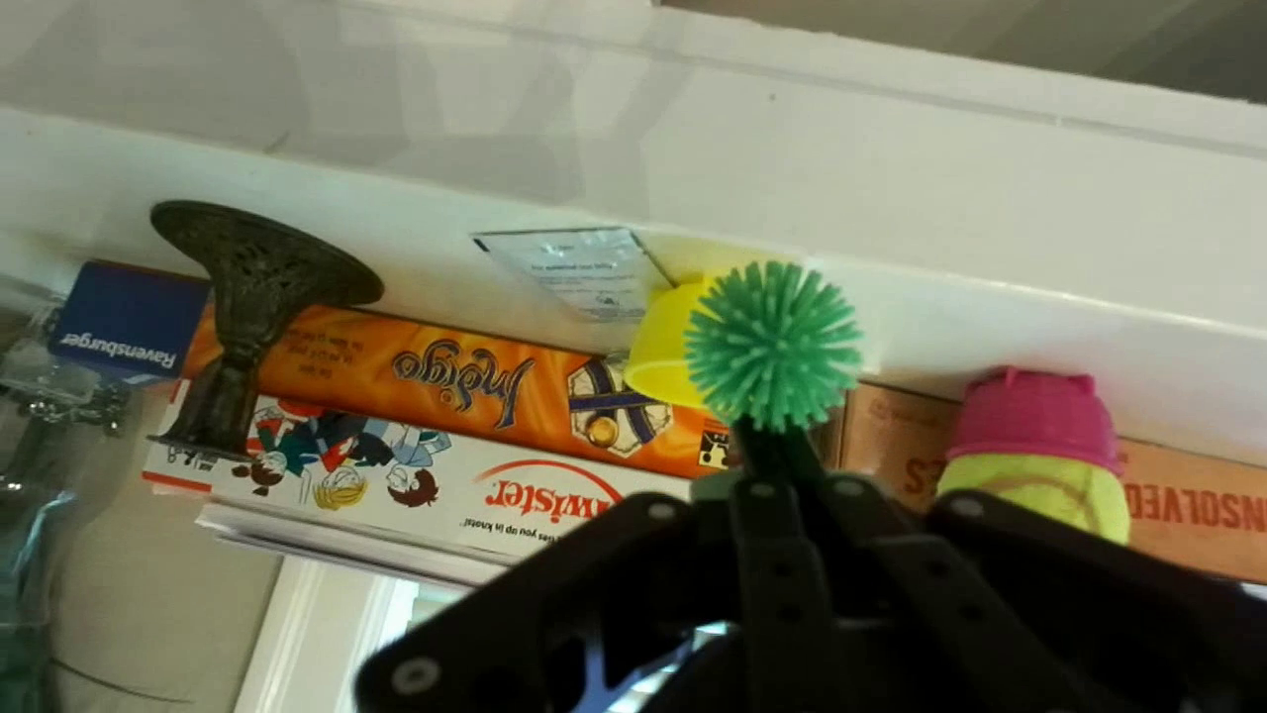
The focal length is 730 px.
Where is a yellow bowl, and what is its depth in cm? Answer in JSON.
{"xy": [662, 347], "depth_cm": 24.4}
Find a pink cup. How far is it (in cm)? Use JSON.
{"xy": [1034, 421], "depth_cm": 26.2}
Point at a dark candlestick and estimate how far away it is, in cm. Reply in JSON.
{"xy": [247, 308], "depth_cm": 29.9}
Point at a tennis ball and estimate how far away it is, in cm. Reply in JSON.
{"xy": [1039, 485], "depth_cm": 25.1}
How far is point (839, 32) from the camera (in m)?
0.641
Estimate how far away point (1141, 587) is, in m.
0.099
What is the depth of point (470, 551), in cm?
33.1
